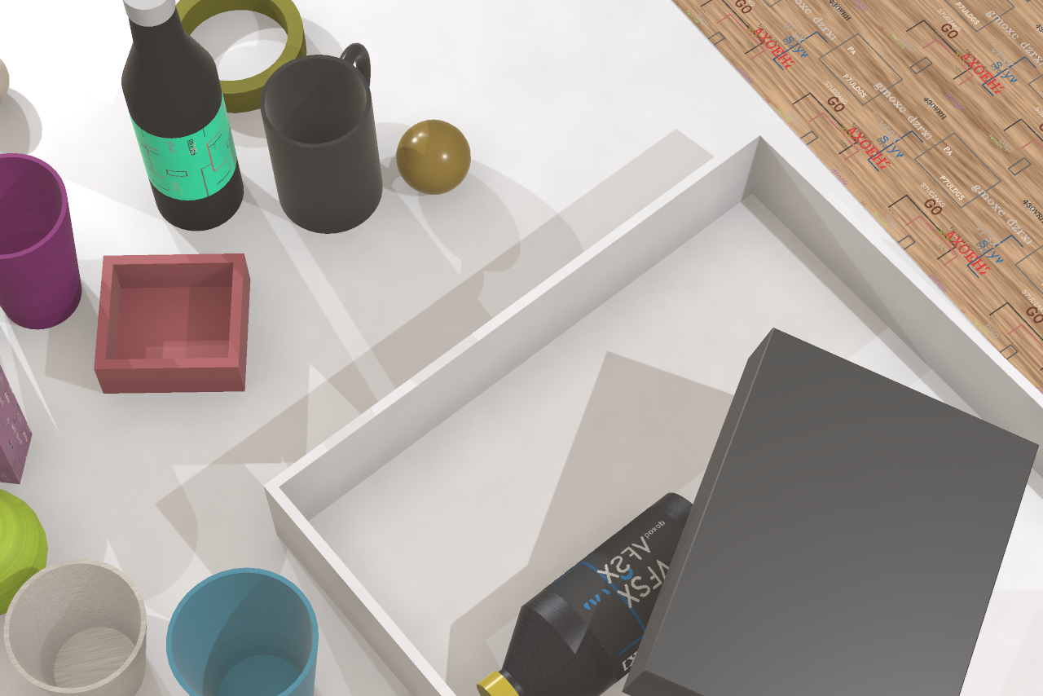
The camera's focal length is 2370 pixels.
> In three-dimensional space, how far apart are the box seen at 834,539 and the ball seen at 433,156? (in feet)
1.3 ft
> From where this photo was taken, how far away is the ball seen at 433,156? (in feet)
5.1 ft
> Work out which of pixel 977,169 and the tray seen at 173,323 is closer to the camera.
The tray seen at 173,323
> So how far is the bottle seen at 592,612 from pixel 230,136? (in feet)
1.3 ft
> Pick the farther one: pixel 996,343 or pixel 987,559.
Pixel 996,343
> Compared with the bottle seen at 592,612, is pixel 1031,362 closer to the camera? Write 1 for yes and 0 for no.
0
